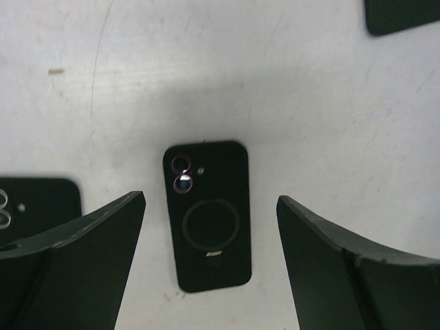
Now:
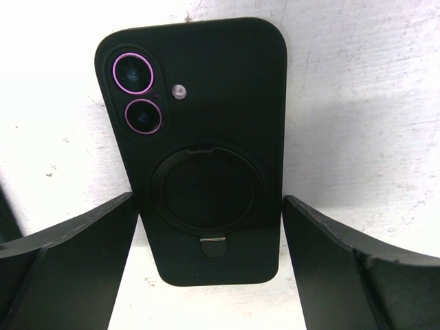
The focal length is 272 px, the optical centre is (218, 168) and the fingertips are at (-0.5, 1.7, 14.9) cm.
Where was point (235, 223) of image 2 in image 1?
[226, 242]
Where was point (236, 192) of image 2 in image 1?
[227, 223]
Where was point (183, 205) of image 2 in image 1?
[198, 232]
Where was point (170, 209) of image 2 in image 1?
[191, 235]
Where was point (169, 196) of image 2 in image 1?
[191, 227]
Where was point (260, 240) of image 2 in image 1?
[241, 255]
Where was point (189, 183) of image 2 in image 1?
[202, 218]
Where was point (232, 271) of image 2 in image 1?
[225, 278]
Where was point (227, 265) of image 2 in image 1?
[222, 273]
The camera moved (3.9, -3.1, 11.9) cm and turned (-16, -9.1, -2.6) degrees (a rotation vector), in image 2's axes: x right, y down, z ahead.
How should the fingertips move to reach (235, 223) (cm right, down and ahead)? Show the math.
In image 1: (226, 242)
Lens distortion: small
Without the rotation = (226, 242) rotated by (16, 9.1, 2.6) degrees = (267, 166)
Parallax in y = 166 − 223 = -57 px
Pixels from centre = 166 − 168 = -2 px
Depth = (focal length × move down − pixels from centre × move ahead) / parallax = (272 × (-3.1) − (-2) × 11.9) / (-57) = (-843.2 − (-23.8)) / (-57) = -819.4 / (-57) = 14.4 cm
Right of the camera = (x − centre x) × depth / focal length = (235 − 218) × 14.4 / 272 = 0.9 cm
Down from the camera = (y − centre y) × depth / focal length = (223 − 168) × 14.4 / 272 = 2.9 cm
From the fingertips = (right, down, depth) − fingertips = (0.9, 2.9, 14.4) − (-0.5, 1.7, 14.9) = (1.4, 1.2, -0.5) cm
Is that point where the fingertips would close? yes
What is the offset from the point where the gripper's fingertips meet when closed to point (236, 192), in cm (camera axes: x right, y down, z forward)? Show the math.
In image 1: (227, 223)
Lens distortion: small
Without the rotation = (227, 223) rotated by (16, 9.1, 2.6) degrees = (270, 148)
Parallax in y = 148 − 192 = -44 px
Pixels from centre = 148 − 168 = -20 px
Depth = (focal length × move down − pixels from centre × move ahead) / parallax = (272 × (-3.1) − (-20) × 11.9) / (-44) = (-843.2 − (-238)) / (-44) = -605.2 / (-44) = 13.8 cm
Right of the camera = (x − centre x) × depth / focal length = (236 − 218) × 13.8 / 272 = 0.9 cm
Down from the camera = (y − centre y) × depth / focal length = (192 − 168) × 13.8 / 272 = 1.2 cm
From the fingertips = (right, down, depth) − fingertips = (0.9, 1.2, 13.8) − (-0.5, 1.7, 14.9) = (1.4, -0.5, -1.1) cm
Is that point where the fingertips would close? maybe
